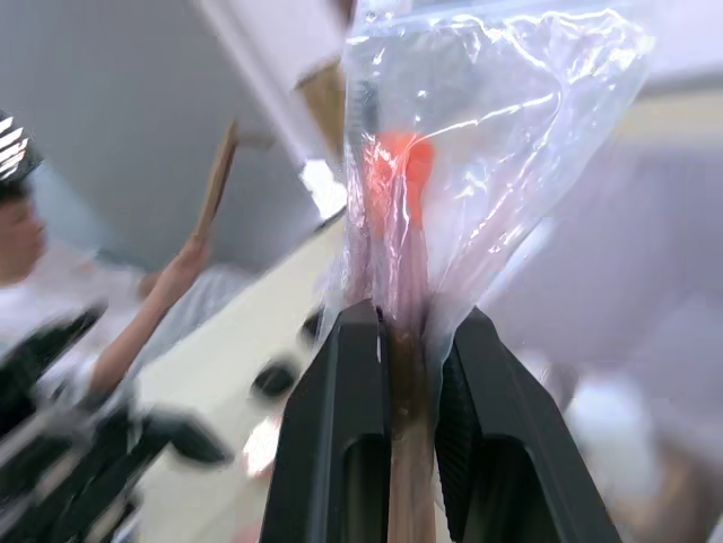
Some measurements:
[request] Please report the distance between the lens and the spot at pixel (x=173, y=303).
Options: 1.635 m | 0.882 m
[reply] 0.882 m
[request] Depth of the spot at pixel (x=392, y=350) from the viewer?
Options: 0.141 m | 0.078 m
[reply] 0.078 m
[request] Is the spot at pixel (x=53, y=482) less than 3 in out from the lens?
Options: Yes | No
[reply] No
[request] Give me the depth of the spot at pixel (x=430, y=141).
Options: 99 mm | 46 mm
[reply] 99 mm
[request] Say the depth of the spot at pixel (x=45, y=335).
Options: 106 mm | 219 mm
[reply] 219 mm
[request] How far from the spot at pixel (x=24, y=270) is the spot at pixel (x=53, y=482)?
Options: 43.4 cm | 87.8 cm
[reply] 87.8 cm
